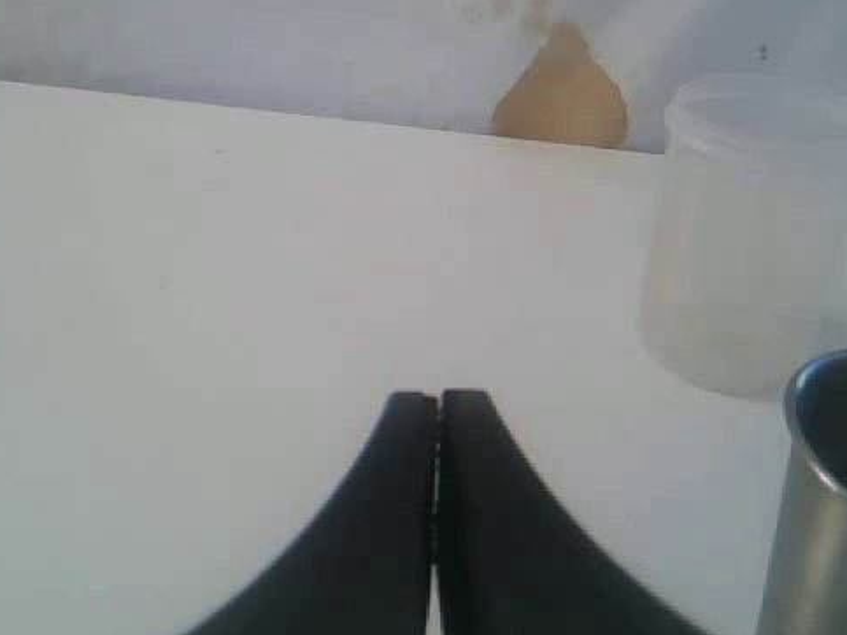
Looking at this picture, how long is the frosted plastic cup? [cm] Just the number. 16.1
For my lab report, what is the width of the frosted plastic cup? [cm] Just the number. 8.9
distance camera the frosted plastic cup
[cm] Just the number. 38.6
